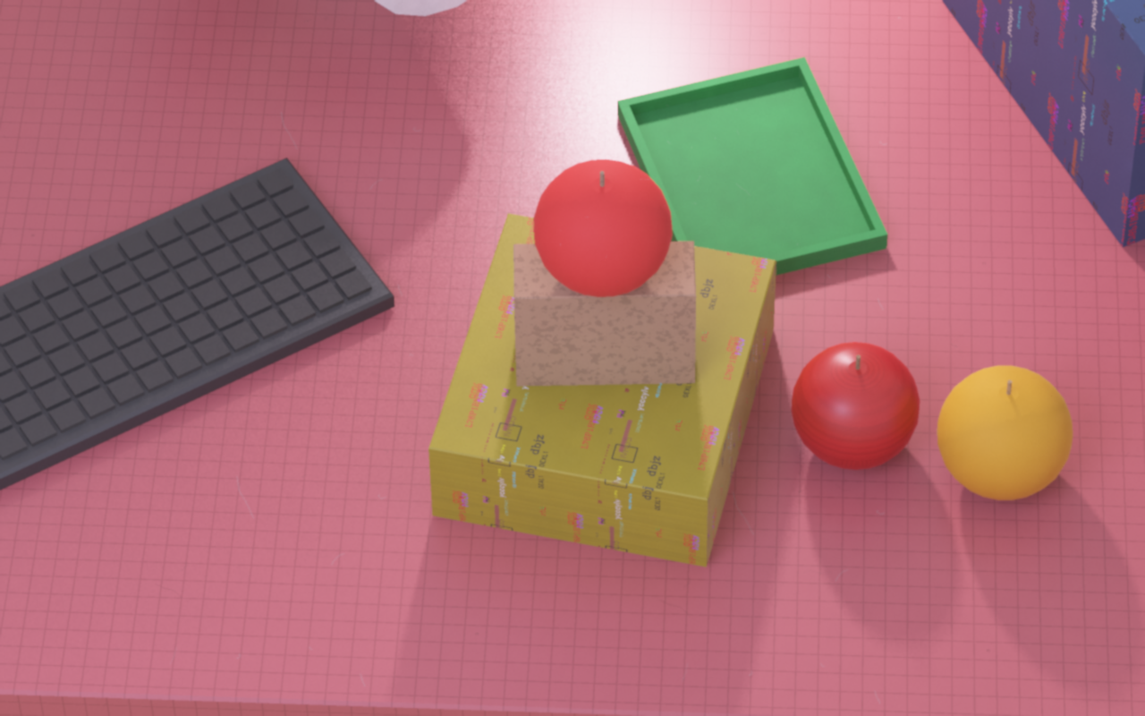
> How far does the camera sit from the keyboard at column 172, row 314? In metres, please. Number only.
2.72
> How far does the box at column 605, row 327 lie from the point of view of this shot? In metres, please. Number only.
2.58
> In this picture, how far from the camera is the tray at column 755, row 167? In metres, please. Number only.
2.80
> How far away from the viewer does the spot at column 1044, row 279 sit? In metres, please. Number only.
2.75
